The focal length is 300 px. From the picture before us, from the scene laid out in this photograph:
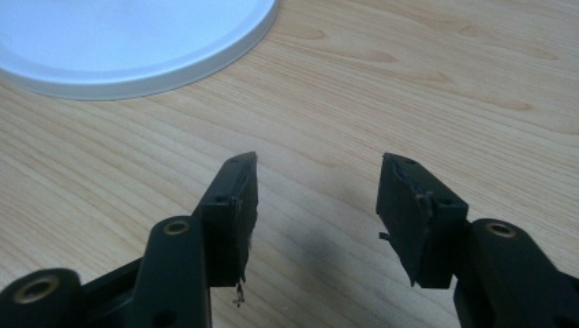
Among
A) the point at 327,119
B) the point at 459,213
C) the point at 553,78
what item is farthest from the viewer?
the point at 553,78

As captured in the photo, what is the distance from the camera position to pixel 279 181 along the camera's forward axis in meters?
0.14

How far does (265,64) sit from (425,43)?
11.1cm

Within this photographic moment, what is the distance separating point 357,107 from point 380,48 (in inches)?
2.25

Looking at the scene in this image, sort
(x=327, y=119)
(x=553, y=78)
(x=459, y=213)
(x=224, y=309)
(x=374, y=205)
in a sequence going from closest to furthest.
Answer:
1. (x=459, y=213)
2. (x=224, y=309)
3. (x=374, y=205)
4. (x=327, y=119)
5. (x=553, y=78)

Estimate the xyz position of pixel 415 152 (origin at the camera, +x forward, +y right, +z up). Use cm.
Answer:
(15.6, 6.7, 0.6)

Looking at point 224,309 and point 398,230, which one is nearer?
point 398,230

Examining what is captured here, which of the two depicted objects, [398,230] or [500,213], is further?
[500,213]

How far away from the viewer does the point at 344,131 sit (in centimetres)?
16.2

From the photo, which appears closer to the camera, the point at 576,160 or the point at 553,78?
the point at 576,160

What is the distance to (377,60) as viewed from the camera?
0.19 m

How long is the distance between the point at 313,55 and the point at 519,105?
12.8 cm

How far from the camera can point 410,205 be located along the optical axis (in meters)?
0.08

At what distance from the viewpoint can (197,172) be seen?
0.15 metres

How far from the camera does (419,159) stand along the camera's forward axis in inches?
6.06

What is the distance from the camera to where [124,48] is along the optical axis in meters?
0.18

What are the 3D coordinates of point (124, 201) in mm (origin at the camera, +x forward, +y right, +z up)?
(137, -76, -18)

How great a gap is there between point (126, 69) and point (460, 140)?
7.50 inches

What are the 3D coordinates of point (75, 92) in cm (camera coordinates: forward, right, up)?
(16.4, -11.9, 4.0)

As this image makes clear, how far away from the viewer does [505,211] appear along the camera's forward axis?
0.458ft

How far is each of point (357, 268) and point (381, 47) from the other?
0.15 meters

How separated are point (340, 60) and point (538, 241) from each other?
141mm

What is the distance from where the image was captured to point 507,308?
50mm
